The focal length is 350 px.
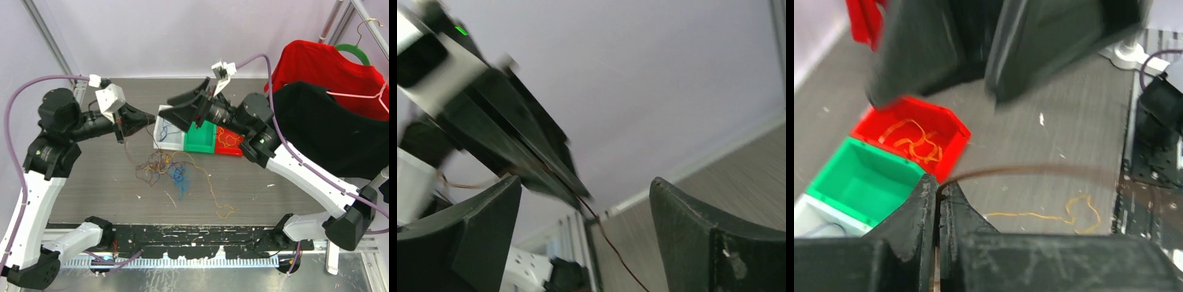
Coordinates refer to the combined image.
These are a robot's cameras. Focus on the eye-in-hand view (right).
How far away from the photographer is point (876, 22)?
643 mm

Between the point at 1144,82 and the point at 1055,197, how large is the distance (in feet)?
1.099

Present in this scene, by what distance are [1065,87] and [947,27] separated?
584mm

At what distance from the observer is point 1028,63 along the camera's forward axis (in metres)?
0.121

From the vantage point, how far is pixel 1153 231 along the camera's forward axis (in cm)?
57.3

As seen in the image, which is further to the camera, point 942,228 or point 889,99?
point 889,99

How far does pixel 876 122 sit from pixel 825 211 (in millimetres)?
197

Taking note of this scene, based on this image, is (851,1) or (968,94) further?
(968,94)

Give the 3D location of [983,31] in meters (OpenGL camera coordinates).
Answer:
(-0.004, 0.065, -0.197)

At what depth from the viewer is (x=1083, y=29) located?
0.469 feet

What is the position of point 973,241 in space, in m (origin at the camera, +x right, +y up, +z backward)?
(-0.002, -0.010, -0.036)

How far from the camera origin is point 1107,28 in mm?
149

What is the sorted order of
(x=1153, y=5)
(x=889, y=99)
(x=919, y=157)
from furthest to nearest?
(x=1153, y=5) > (x=919, y=157) > (x=889, y=99)

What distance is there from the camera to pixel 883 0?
2.112 feet

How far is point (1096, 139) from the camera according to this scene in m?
0.672

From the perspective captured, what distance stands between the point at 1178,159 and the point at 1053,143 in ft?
0.689

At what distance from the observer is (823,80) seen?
763 mm

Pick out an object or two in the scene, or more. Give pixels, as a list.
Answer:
- single brown cable (1034, 169)
